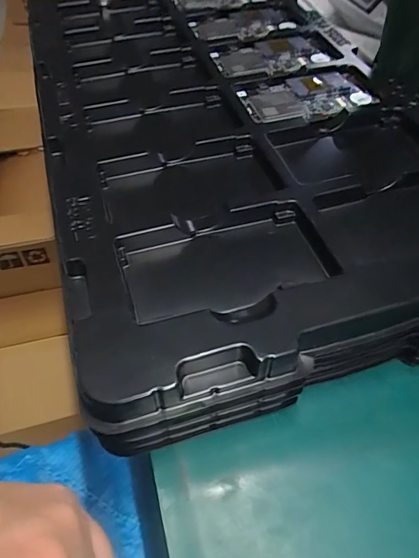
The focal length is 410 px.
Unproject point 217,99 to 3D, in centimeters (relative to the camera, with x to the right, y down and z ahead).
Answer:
(0.8, -17.4, 39.3)

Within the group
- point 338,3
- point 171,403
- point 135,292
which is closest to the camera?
point 171,403

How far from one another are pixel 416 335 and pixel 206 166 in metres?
0.21

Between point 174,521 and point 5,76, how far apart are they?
118.9 centimetres

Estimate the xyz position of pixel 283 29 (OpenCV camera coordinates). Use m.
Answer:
(0.087, -0.292, 0.475)

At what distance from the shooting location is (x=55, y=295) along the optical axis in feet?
3.03

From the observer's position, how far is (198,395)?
0.22m

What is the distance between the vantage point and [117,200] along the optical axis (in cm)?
32.4

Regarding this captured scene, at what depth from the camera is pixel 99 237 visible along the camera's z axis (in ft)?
0.87

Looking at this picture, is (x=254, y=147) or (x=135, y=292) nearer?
(x=135, y=292)

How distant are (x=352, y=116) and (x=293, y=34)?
0.564 ft

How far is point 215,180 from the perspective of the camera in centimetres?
34.5

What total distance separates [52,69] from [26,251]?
0.48 metres

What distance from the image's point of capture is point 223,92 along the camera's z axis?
389mm

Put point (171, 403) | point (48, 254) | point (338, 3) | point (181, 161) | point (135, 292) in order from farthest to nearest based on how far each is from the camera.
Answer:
point (48, 254)
point (338, 3)
point (181, 161)
point (135, 292)
point (171, 403)

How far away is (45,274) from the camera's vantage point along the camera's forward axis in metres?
0.89

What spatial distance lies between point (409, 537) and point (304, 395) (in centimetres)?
9.2

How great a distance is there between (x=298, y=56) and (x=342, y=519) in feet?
1.41

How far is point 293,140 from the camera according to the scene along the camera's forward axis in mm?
356

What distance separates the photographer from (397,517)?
0.23 meters

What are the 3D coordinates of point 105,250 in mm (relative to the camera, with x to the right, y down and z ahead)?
(-66, -18, 258)

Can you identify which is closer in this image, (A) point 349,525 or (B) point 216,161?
(A) point 349,525

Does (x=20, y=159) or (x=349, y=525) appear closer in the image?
(x=349, y=525)
